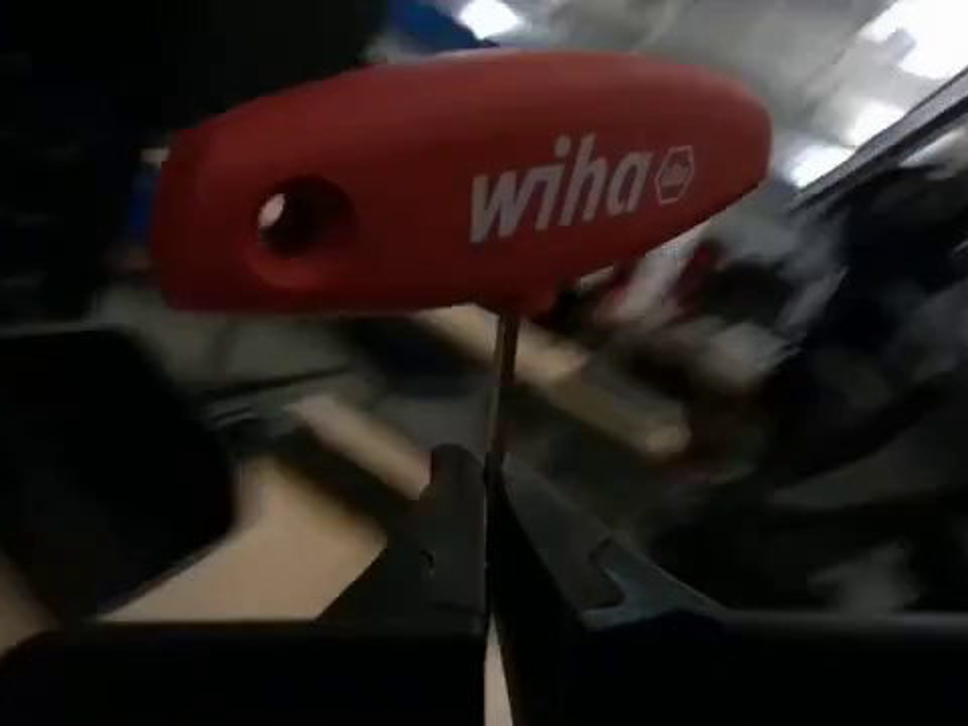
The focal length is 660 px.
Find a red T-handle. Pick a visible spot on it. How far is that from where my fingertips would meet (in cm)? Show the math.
Where the fingertips would meet: at (484, 483), depth ≈ 11.0 cm
Red T-handle: at (489, 172), depth ≈ 7.5 cm
Forward = object depth - fingertip depth = 7.5 - 11.0 = -3.5 cm
Right of the fingertips ≈ -0.3 cm
Down from the fingertips ≈ -4.2 cm
Distance = sqrt(forward^2 + right^2 + down^2) = sqrt((-3.5)^2 + (-0.3)^2 + (-4.2)^2) = 5.5 cm
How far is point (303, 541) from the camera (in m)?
0.445
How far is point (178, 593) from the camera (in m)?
0.344
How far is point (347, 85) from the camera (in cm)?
7.1
